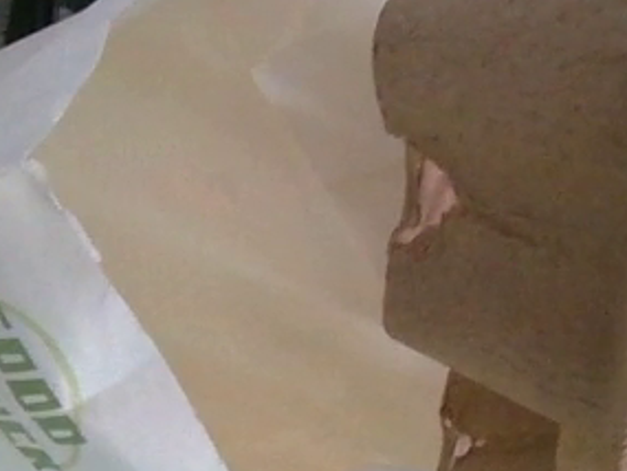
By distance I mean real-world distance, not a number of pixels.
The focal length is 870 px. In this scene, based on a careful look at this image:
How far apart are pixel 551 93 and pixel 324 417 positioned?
18.4 cm

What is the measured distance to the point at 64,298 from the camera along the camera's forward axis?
12.6cm

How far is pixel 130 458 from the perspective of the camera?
134 mm

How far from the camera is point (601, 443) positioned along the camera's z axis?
4.75 inches

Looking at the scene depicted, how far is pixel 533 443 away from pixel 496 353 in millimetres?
46

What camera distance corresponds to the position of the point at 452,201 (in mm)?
127

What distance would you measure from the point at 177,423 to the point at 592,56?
0.264ft

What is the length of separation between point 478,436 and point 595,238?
8.1 cm

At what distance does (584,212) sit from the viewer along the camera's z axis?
106 millimetres

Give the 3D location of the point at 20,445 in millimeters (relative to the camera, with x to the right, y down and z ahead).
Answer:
(-47, 34, 147)

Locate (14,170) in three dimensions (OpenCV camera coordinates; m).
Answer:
(-0.039, -0.009, 0.119)

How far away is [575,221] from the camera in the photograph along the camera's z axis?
10.8 cm

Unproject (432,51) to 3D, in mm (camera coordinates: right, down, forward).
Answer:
(16, -24, 113)

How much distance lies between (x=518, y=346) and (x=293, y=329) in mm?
150

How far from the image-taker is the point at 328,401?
0.268m

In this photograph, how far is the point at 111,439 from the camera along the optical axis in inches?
5.23

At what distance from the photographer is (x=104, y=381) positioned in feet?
0.428

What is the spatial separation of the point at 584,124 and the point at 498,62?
0.014 metres
